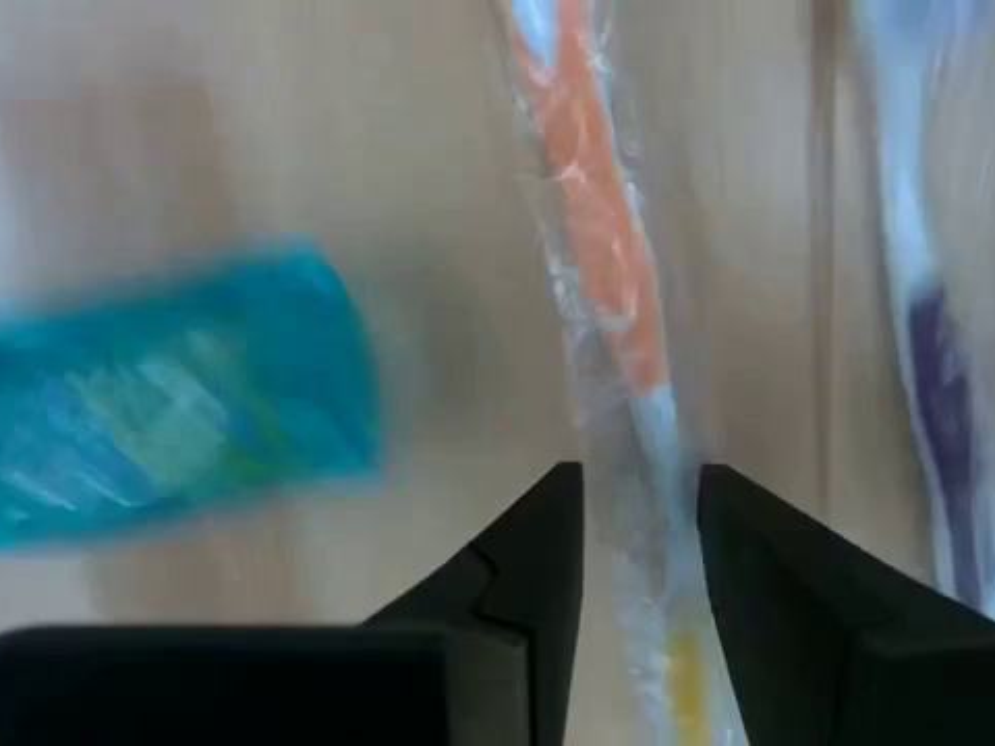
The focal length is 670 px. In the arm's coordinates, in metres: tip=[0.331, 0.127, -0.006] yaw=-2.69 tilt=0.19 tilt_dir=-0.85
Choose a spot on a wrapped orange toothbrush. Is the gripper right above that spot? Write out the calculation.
Wrapped orange toothbrush: at (610, 311)
Spot straight below the gripper: (642, 476)
Offset right in the image ≈ -0.005 m
Offset up in the image ≈ 0.028 m
Image right, in the arm's axes = (cos(yaw), sin(yaw)) = (cos(-2.69), sin(-2.69)) = (-0.900, -0.436)
Image up, in the arm's axes = (-sin(yaw), cos(yaw)) = (0.436, -0.900)
Move = offset right * image right + offset up * image up = -0.005 * (-0.900, -0.436) + 0.028 * (0.436, -0.900) = (0.017, -0.023) m
Target = tip + move = (0.331, 0.127) + (0.017, -0.023) = (0.348, 0.104) m
Distance to move = sqrt(0.017^2 + (-0.023)^2) = 0.029 m
Lined up (within 0.02 m)? 0.029 >= 0.02, so no
